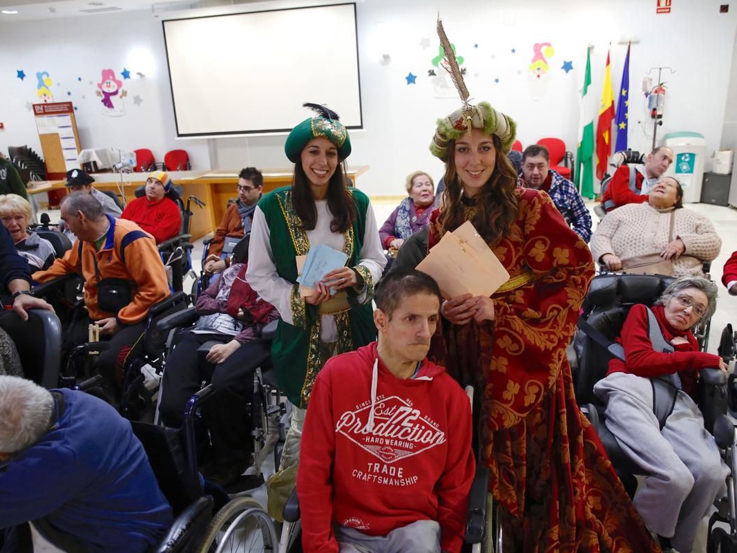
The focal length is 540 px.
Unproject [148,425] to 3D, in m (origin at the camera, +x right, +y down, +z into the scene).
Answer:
(-0.60, 0.41, 1.49)

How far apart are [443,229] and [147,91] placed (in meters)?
8.81

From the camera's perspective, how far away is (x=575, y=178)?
7953mm

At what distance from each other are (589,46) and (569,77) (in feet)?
1.51

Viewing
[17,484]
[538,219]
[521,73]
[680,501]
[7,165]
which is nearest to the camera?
[17,484]

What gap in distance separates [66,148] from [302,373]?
9.19 metres

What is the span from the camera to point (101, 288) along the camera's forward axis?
2.78 metres

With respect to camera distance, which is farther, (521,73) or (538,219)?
(521,73)

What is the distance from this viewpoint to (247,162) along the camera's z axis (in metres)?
9.00

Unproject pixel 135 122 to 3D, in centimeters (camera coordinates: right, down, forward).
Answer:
(-387, -256, 913)

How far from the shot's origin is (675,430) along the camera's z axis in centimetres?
189

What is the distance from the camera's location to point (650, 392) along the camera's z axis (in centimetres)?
199

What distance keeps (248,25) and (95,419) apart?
7945mm

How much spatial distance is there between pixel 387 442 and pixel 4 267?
2.15 m

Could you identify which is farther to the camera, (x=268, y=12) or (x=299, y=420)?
(x=268, y=12)

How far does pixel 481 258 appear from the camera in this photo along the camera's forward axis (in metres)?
1.37

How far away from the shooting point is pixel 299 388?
77.2 inches

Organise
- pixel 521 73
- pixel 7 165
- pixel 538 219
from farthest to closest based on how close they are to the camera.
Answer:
pixel 521 73 > pixel 7 165 > pixel 538 219

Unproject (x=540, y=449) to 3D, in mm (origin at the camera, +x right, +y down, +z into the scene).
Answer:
(523, 525, 1629)

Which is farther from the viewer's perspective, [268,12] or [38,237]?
[268,12]

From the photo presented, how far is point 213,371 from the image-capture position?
2429 millimetres

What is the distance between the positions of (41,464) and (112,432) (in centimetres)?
16

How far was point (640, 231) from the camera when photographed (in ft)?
9.96
